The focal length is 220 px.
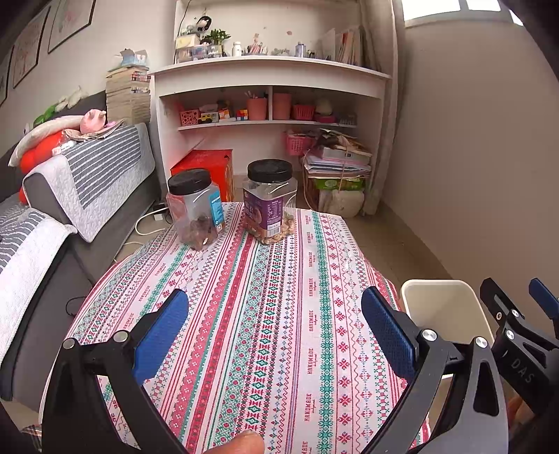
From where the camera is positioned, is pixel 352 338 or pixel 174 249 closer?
pixel 352 338

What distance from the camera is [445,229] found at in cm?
64.0

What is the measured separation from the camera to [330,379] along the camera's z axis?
238mm

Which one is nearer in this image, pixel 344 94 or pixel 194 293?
pixel 194 293

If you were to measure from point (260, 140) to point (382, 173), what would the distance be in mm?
721

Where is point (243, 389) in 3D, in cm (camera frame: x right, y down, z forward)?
(-4.3, 21.2, 22.9)

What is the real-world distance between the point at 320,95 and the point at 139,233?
48.17 inches

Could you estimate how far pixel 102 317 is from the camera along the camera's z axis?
11.10 inches

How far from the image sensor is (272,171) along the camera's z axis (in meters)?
0.405

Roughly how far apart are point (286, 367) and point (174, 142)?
1037 millimetres

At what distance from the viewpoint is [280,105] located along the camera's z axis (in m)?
0.972

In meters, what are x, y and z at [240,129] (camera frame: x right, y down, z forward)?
(-0.204, -0.597, 1.153)

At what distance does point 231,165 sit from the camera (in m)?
1.150

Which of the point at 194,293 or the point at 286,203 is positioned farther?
the point at 286,203

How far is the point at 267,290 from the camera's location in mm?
377

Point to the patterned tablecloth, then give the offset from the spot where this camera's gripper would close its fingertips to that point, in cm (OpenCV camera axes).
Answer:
(265,314), offset (-1.7, 10.2, 20.5)

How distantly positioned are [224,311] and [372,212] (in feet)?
3.060

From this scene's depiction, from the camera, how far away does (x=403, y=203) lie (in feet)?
2.965

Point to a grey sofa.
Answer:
(48, 197)
